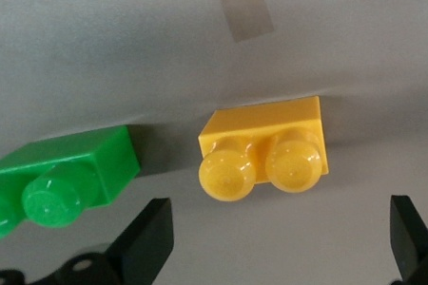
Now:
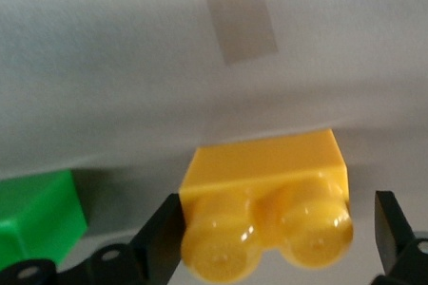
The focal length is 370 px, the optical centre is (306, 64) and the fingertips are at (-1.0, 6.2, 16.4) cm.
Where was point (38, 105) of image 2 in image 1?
[101, 78]
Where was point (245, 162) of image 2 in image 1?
[248, 119]
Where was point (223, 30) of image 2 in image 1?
[231, 15]
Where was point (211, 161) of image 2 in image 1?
[224, 118]
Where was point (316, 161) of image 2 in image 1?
[300, 116]
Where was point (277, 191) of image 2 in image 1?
[269, 137]
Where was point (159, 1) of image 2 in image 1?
out of view
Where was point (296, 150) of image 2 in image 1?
[288, 111]
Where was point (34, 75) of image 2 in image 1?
[98, 56]
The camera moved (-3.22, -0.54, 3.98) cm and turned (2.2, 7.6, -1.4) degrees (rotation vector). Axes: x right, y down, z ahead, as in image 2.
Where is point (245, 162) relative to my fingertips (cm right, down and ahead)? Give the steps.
In image 1: (248, 119)
Lens distortion: small
With the camera's turn undone = (248, 119) rotated by (-2.2, -7.6, 1.4) degrees = (194, 133)
Parallax in x = 194 − 245 = -51 px
Pixels from centre = 194 − 306 = -112 px
Depth = (focal length × move right − pixels from centre × move ahead) / parallax = (370 × (-3.22) − (-112) × 3.98) / (-51) = (-1191.4 − (-445.76)) / (-51) = -745.64 / (-51) = 14.6 cm
Right of the camera = (x − centre x) × depth / focal length = (245 − 306) × 14.6 / 370 = -2.4 cm
Down from the camera = (y − centre y) × depth / focal length = (162 − 64) × 14.6 / 370 = 3.9 cm
From the fingertips = (right, down, depth) − fingertips = (-2.4, 3.9, 14.6) − (-1.0, 6.2, 16.4) = (-1.4, -2.3, -1.8) cm
Would closing now pinch that exact spot? no
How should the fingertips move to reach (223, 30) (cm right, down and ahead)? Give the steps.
In image 1: (231, 15)
Lens distortion: small
With the camera's turn undone = (231, 15) rotated by (-2.2, -7.6, 1.4) degrees = (180, 25)
Parallax in x = 180 − 223 = -43 px
Pixels from centre = 180 − 306 = -126 px
Depth = (focal length × move right − pixels from centre × move ahead) / parallax = (370 × (-3.22) − (-126) × 3.98) / (-43) = (-1191.4 − (-501.48)) / (-43) = -689.92 / (-43) = 16.0 cm
Right of the camera = (x − centre x) × depth / focal length = (223 − 306) × 16.0 / 370 = -3.6 cm
Down from the camera = (y − centre y) × depth / focal length = (30 − 64) × 16.0 / 370 = -1.5 cm
From the fingertips = (right, down, depth) − fingertips = (-3.6, -1.5, 16.0) − (-1.0, 6.2, 16.4) = (-2.6, -7.7, -0.4) cm
Would closing now pinch that exact spot? no
